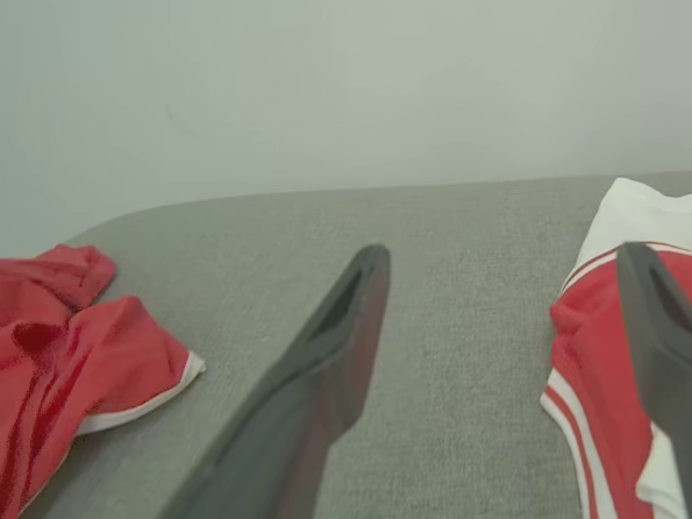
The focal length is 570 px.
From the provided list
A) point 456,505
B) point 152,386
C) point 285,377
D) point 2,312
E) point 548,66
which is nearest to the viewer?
point 285,377

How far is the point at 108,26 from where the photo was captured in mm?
621

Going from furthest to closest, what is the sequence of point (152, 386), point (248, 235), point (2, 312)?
point (248, 235), point (2, 312), point (152, 386)

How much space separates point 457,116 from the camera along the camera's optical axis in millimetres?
583

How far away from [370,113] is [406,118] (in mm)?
38

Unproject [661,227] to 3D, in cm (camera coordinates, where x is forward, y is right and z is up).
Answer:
(29.3, 17.9, 1.8)

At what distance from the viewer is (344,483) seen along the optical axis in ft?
0.745

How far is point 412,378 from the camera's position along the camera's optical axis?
0.863ft

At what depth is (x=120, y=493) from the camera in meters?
0.252

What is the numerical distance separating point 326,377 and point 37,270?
0.316 metres

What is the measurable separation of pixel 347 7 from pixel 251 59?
113 mm

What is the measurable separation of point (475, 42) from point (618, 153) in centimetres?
19.4

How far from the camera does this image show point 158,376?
0.920 ft

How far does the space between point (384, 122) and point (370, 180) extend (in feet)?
0.228

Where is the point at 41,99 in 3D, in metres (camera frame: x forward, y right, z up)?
(0.678, -0.313, 0.170)

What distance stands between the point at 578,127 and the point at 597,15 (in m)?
0.113

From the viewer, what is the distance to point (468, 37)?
0.541 meters

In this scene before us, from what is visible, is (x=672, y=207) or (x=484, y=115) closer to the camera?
(x=672, y=207)

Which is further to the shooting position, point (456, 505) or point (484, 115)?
point (484, 115)

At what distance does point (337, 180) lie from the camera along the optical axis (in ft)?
2.130

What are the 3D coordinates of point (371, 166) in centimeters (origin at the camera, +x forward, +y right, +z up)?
(63.2, 2.9, 10.2)

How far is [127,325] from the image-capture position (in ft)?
0.975

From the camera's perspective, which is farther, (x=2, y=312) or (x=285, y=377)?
(x=2, y=312)
